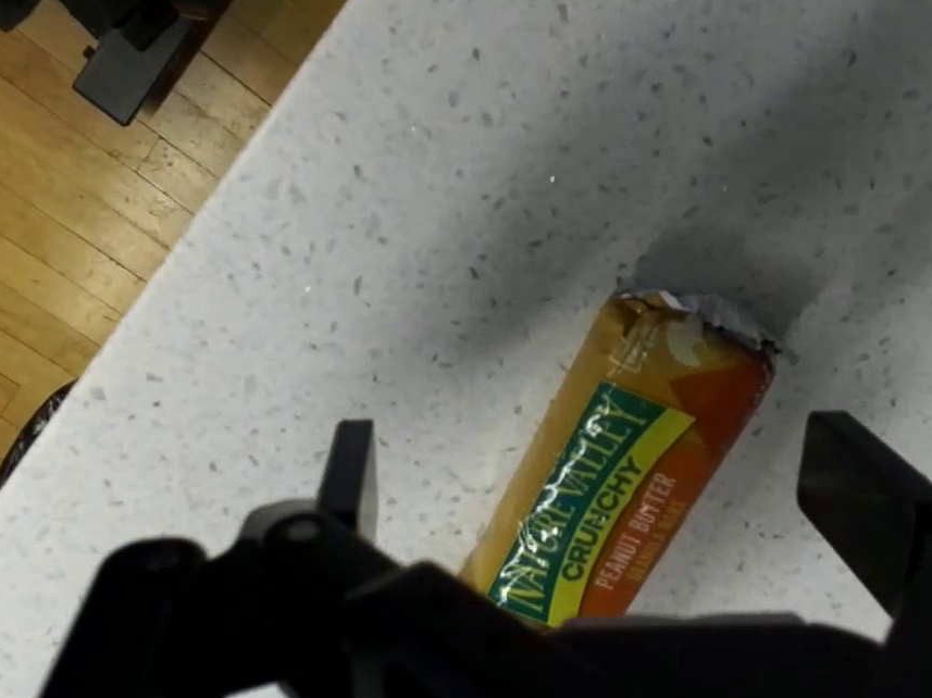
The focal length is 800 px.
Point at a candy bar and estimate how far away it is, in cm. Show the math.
Pixel: (606, 484)
Edges: (546, 415), (695, 501)
Span in pixels = √((695 - 546)² + (501 - 415)²) = 172 px
True span ≈ 4.1 cm
Distance from the camera = focal length × true span / span in pixels = 800 × 4.1 / 172 = 19.1 cm
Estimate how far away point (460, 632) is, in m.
0.09
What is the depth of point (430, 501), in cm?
22.0
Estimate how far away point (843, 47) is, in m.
0.18
